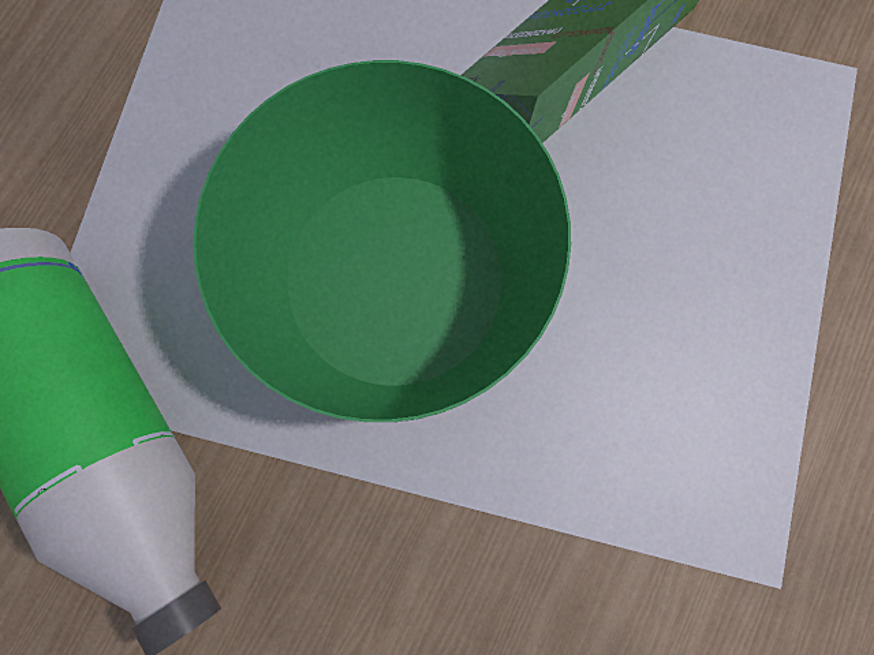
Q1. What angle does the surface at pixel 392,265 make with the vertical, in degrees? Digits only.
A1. 90

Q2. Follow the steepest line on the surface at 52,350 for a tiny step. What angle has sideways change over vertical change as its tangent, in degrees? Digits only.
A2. 53

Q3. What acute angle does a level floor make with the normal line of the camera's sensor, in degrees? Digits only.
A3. 80

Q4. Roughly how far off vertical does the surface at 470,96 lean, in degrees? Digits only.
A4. 1

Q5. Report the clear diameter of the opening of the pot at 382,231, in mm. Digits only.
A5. 137

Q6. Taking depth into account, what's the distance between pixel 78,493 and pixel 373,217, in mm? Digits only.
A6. 169

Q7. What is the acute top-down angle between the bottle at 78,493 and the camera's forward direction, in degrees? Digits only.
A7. 34

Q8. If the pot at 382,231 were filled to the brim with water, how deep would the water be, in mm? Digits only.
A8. 69

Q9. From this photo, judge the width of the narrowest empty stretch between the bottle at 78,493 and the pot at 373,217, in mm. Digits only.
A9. 50

